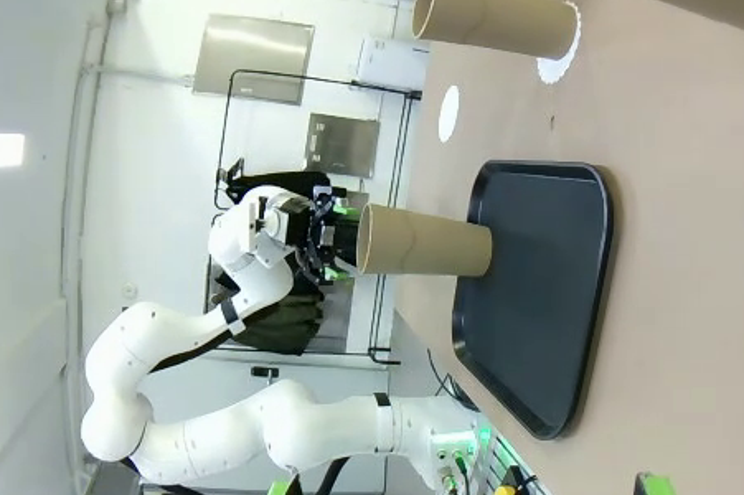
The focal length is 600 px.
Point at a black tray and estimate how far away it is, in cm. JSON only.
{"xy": [523, 319], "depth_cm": 64.7}
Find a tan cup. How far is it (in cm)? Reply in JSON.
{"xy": [398, 241], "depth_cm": 68.1}
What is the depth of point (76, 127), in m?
3.346
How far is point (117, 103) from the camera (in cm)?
359.9
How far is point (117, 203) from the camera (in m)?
3.813
